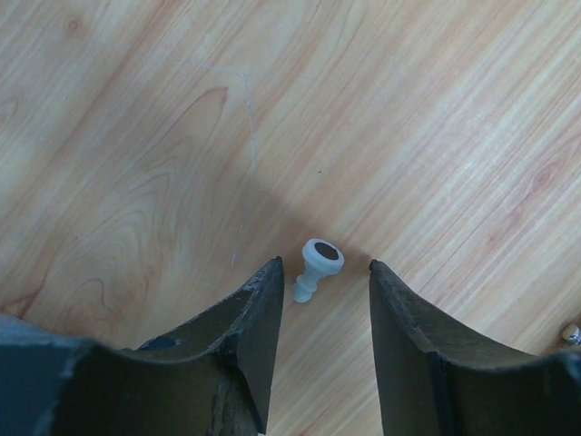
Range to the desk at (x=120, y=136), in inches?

Approx. 5.8in.

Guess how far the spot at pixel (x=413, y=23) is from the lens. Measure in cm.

Approx. 13.2cm.

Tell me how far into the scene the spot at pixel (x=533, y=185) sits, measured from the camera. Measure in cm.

Approx. 14.0cm.

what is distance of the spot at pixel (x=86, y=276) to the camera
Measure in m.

Approx. 0.159m.

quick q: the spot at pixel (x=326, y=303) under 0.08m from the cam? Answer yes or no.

No.

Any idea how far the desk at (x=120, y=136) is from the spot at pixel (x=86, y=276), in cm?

Approx. 5.6cm.

